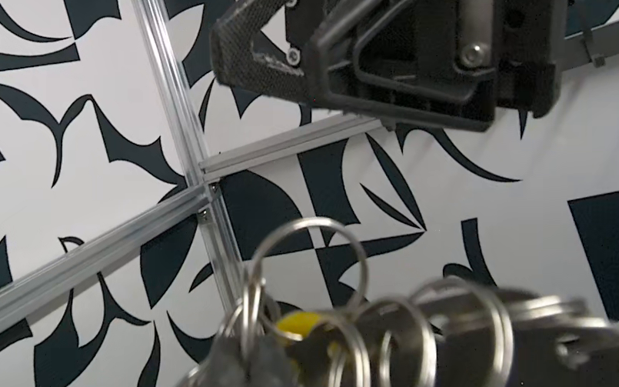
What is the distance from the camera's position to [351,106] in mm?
137

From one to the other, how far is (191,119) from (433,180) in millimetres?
372

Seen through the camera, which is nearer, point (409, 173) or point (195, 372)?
point (195, 372)

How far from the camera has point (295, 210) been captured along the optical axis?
0.79 metres

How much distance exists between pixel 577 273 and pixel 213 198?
484 mm

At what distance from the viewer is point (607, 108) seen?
0.60 metres

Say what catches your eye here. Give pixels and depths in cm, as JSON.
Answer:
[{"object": "yellow key", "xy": [301, 323], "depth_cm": 10.2}]

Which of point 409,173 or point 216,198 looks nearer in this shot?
point 409,173

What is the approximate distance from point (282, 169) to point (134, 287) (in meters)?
0.26

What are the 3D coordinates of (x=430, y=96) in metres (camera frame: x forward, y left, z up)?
(0.158, -0.035, 0.028)

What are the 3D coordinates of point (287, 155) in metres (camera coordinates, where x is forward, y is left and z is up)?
(0.738, 0.033, 0.056)

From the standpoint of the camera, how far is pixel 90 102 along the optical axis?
25.86 inches

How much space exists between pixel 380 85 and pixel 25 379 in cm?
54.3

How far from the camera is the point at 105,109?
2.233ft

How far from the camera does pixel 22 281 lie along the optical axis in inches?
20.57

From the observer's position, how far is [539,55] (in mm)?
172

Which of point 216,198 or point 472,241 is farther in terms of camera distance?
point 216,198

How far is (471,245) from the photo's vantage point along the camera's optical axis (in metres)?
0.70
